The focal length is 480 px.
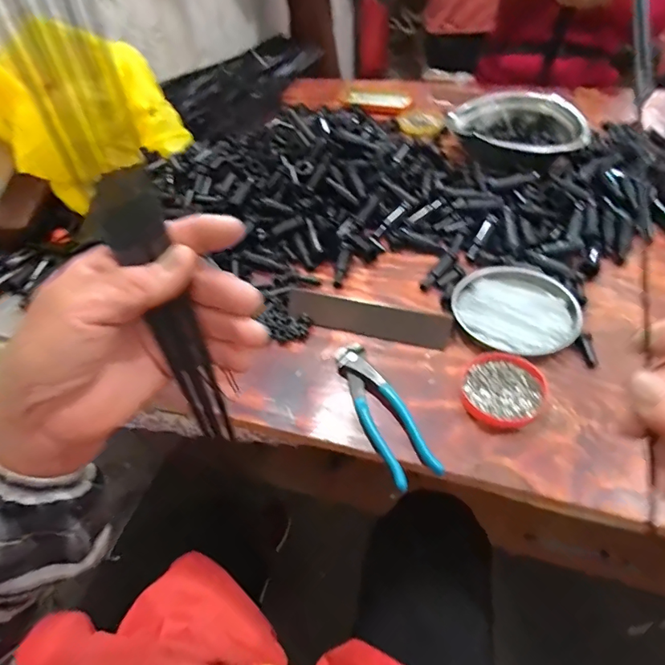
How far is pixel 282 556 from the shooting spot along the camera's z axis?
44.24 inches

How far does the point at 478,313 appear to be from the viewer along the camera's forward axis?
0.557 metres

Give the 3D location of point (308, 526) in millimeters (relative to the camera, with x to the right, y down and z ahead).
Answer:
(-57, 465, 1140)

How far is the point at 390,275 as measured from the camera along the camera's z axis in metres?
0.619

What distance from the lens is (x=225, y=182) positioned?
2.288 feet

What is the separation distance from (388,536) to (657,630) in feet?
2.473

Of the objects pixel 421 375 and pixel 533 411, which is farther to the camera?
pixel 421 375

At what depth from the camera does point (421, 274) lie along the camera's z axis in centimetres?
61.6

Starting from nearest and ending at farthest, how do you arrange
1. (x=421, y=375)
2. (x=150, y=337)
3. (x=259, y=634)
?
1. (x=150, y=337)
2. (x=421, y=375)
3. (x=259, y=634)

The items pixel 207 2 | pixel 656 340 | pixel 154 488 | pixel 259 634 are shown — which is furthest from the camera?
pixel 154 488

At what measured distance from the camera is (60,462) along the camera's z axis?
0.239 metres

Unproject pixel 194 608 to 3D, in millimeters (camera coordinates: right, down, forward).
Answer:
(-156, 312, 537)

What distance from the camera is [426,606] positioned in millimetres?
525

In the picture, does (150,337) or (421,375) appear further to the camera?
(421,375)

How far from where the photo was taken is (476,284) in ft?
1.930

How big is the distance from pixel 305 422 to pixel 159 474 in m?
0.916

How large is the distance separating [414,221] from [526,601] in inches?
35.86

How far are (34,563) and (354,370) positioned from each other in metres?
0.323

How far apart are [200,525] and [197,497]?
6.9cm

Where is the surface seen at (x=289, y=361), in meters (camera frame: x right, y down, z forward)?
(-0.049, 0.032, 0.540)

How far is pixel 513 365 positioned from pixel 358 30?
6.848 feet

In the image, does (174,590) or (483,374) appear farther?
(174,590)

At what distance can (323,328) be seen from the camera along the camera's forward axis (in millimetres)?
563
